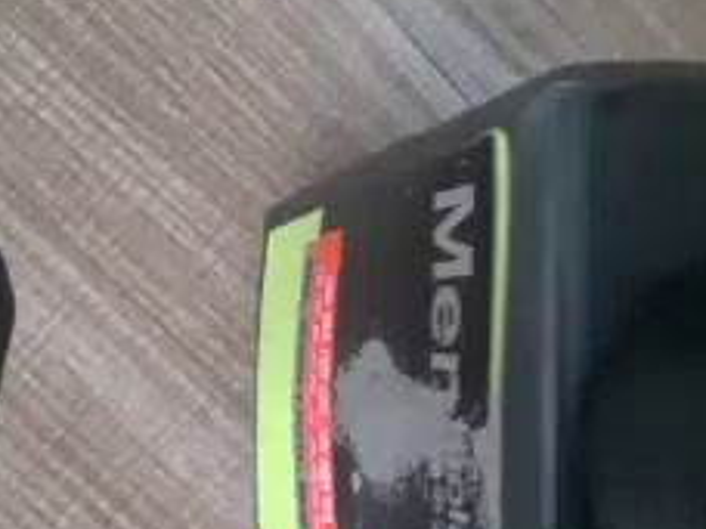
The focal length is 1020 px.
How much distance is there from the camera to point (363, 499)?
11.4 cm

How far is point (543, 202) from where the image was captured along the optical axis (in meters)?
0.09

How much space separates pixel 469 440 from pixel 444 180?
26 millimetres

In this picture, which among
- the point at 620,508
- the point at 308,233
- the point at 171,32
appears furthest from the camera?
the point at 171,32

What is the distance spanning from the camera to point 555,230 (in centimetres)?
8.4

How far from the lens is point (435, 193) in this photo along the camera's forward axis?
0.335 ft

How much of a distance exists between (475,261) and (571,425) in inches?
0.74

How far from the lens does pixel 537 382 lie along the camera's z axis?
84 mm

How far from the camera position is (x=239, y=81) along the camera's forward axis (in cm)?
17.3

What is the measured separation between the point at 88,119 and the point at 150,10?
0.82 inches

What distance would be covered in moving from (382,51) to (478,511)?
104 mm

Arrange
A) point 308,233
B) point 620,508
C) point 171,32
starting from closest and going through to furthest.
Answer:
point 620,508 → point 308,233 → point 171,32

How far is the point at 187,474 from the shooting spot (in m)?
0.18

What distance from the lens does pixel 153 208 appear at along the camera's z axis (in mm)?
172

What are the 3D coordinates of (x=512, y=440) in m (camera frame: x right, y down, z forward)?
(0.013, 0.015, 0.086)

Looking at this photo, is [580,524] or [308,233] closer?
[580,524]

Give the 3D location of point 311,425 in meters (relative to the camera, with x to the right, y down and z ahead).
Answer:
(-0.006, 0.021, 0.131)

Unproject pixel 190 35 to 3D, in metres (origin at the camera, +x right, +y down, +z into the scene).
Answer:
(-0.028, -0.039, 0.171)

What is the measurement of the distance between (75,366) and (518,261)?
0.11 metres

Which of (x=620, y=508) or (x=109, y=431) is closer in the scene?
(x=620, y=508)

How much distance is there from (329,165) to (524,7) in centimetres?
4.3

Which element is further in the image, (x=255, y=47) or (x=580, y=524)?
(x=255, y=47)

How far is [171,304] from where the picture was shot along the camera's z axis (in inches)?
6.86
